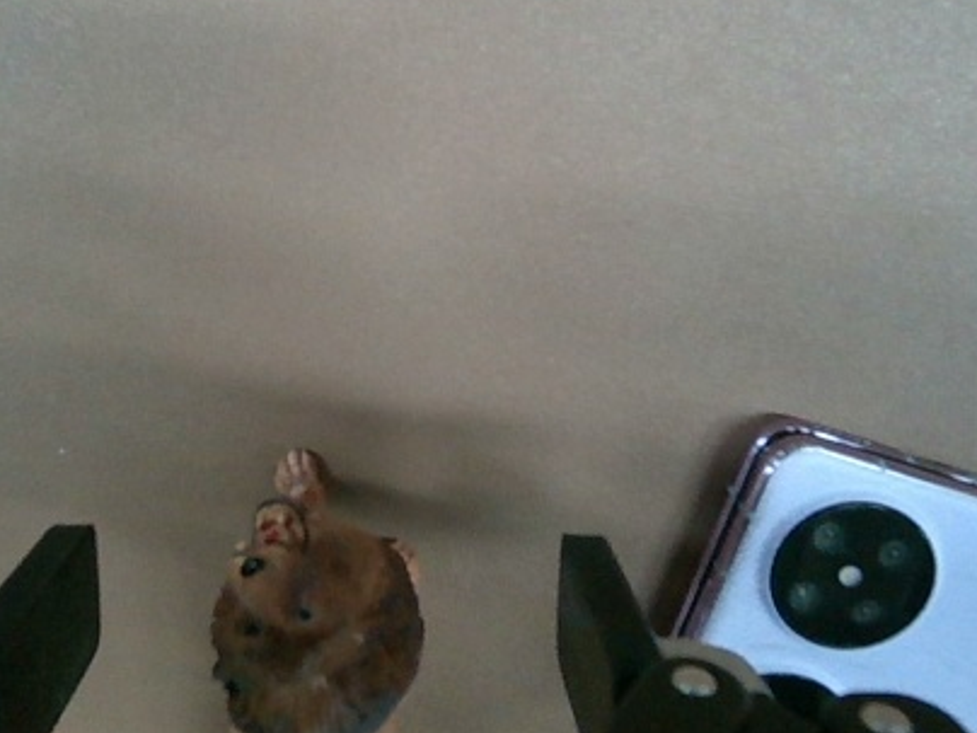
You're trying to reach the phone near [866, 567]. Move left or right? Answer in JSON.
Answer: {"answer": "right"}
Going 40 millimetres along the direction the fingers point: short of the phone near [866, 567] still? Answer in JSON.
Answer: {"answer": false}
